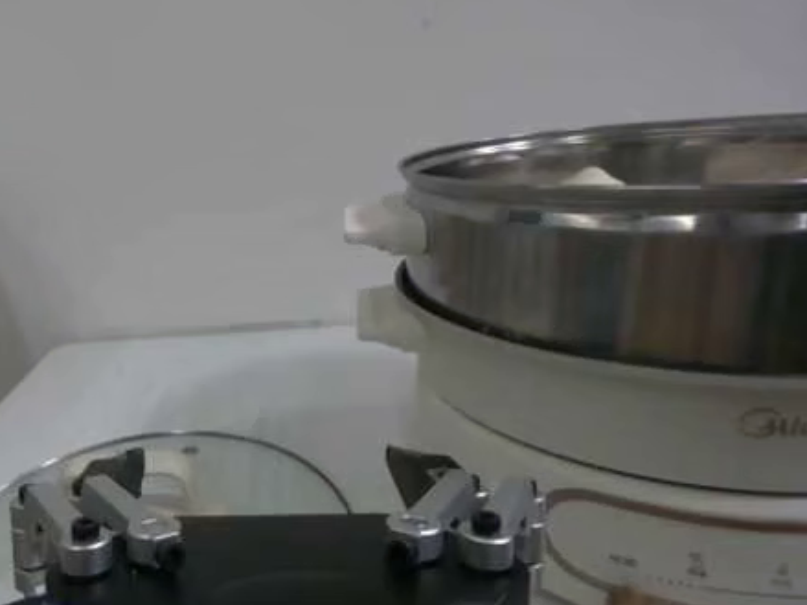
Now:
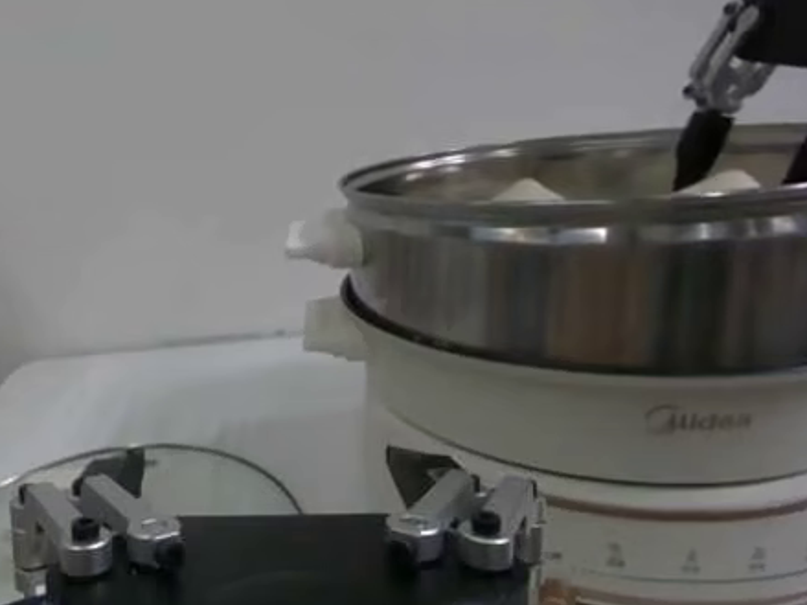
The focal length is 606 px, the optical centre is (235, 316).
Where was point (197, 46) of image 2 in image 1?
[241, 26]
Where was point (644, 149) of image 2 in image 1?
[727, 137]
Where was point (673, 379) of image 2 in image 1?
[776, 379]
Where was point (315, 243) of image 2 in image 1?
[375, 228]
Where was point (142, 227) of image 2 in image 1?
[179, 211]
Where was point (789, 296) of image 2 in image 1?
out of view
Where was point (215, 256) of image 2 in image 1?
[253, 242]
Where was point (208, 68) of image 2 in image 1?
[251, 49]
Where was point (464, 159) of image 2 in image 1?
[528, 145]
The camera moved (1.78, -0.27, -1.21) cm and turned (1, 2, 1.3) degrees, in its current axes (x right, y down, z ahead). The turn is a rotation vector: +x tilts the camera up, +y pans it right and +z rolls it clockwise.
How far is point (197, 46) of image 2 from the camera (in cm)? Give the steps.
Match in image 1: (241, 26)
Lens distortion: small
Corrected for the turn = (241, 26) rotated by (-1, -2, -1.3) degrees = (213, 39)
Shift in x = 213 - 197 = 16 px
Pixels from centre = 213 - 235 = -22 px
Depth = (focal length * move right - pixels from centre * move ahead) / shift = (606 * 1.78 - (-22) * (-1.21)) / 16 = (1078.68 - 26.62) / 16 = 1052.06 / 16 = 65.8 cm
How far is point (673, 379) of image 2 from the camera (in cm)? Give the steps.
Match in image 1: (776, 379)
Lens distortion: too large to triangulate
Estimated depth ~ 24.4 cm
